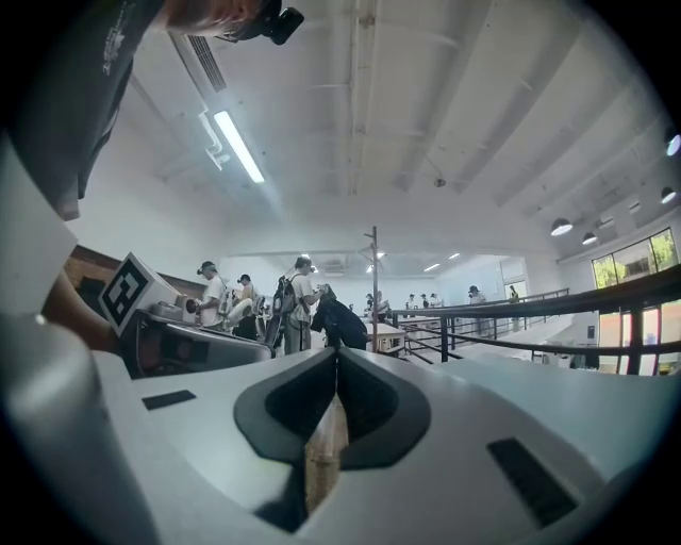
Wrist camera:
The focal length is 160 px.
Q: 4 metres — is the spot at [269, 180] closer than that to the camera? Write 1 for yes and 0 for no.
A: 1
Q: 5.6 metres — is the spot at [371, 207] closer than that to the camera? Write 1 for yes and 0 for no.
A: 1
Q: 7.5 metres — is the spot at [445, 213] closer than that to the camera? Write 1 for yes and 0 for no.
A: 1
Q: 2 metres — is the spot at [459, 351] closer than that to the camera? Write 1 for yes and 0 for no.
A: 0
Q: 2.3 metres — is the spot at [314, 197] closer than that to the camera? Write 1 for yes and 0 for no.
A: 0
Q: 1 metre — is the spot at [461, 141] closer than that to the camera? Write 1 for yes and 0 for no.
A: 0
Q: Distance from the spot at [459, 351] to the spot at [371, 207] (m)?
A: 3.6 metres
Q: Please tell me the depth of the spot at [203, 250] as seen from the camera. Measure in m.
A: 2.7 metres
